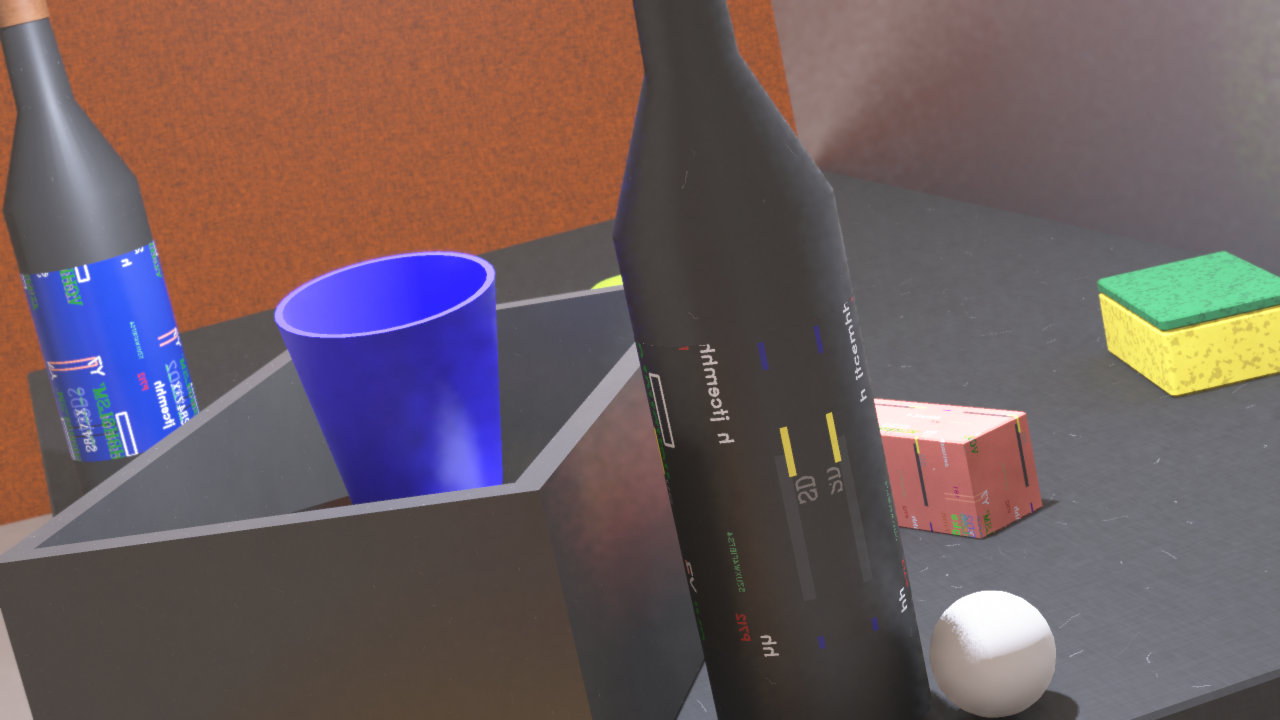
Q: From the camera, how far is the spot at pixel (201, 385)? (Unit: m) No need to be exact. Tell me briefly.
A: Along the camera's viewing axis, the spot at pixel (201, 385) is 1.59 meters out.
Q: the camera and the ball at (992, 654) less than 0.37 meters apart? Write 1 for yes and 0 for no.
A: 0
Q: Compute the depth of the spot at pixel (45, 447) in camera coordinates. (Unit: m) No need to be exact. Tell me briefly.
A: The spot at pixel (45, 447) sits 1.50 meters from the camera.
